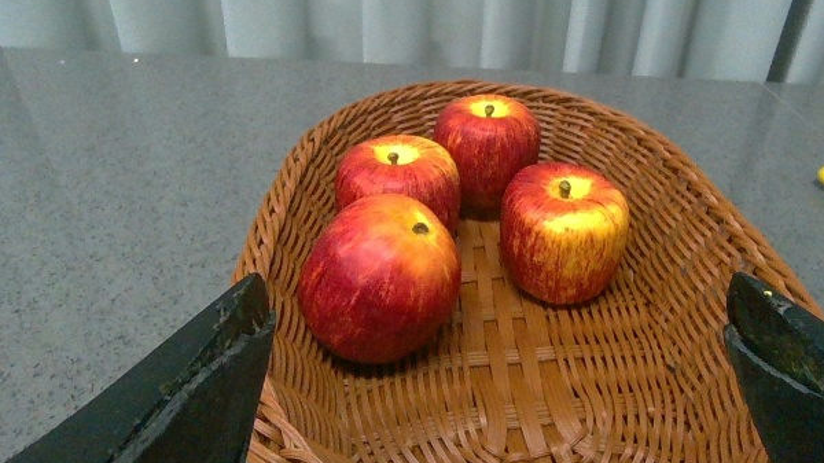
Q1. To line the hand up with the wicker basket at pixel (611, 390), how far left or right, and how far up or down (millimeters)?
A1. About 70 mm right and 145 mm down.

Q2. From fingertips to the red apple at pixel (409, 165), what's the distance (millimeters)?
A2. I estimate 196 mm.

Q3. Report the distance the wicker basket lies ahead of the fingertips along the gripper's heading. (Unit: millimeters)
A3. Approx. 88 mm.

